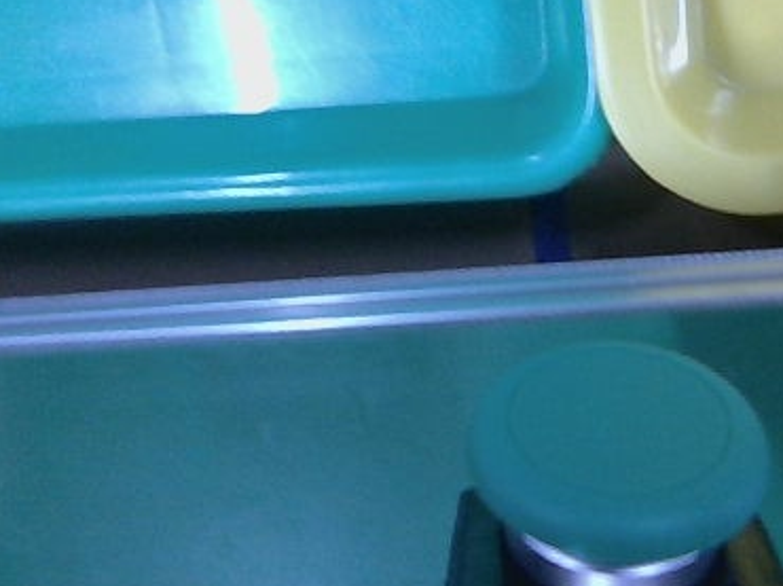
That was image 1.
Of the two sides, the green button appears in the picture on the right.
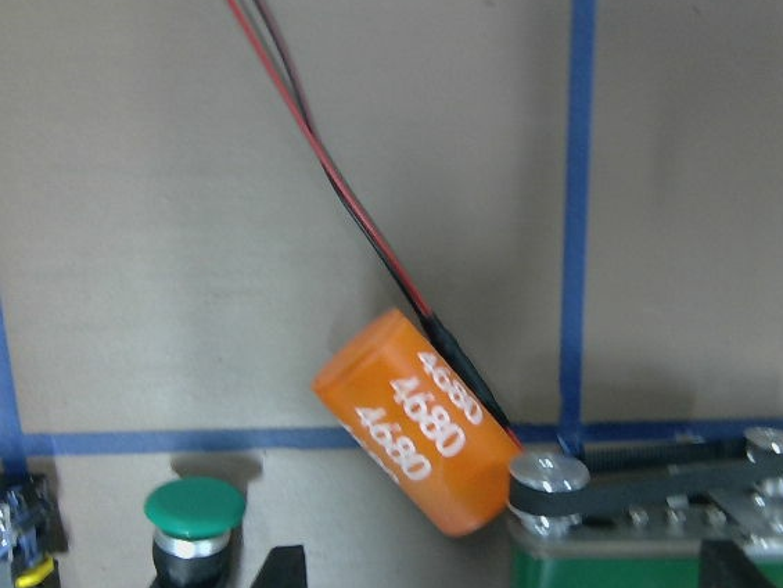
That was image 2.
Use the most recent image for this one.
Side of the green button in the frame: left.
